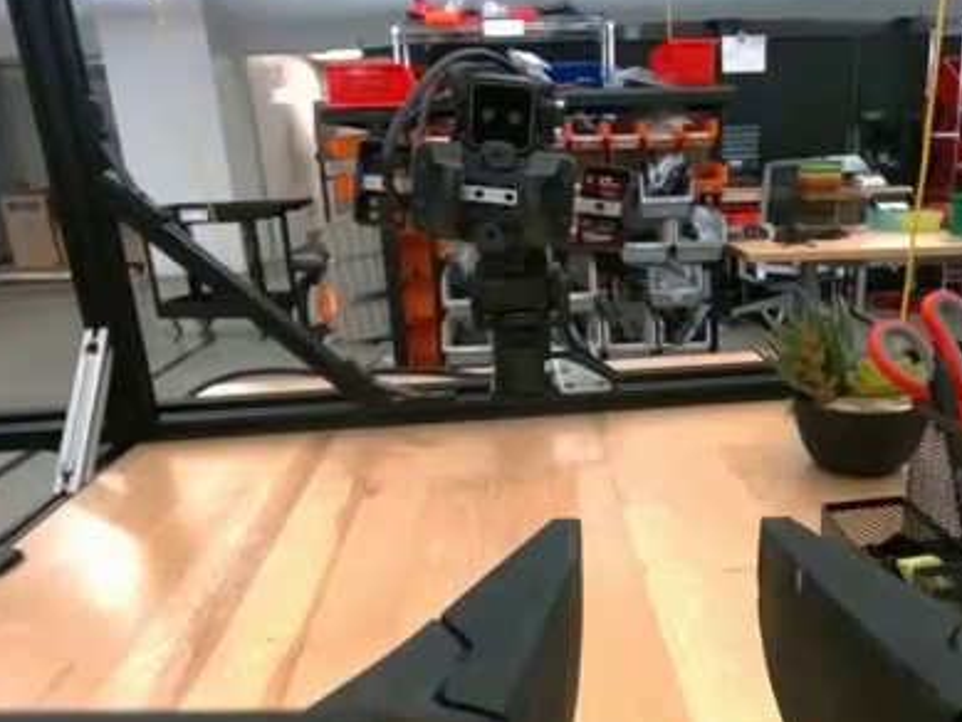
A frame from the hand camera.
After a 20 centimeters push forward along its pointing axis, is the end effector still shy of the red-handled scissors?
Answer:
Yep
You're trying to reach the red-handled scissors. Move left or right?
Answer:
Right
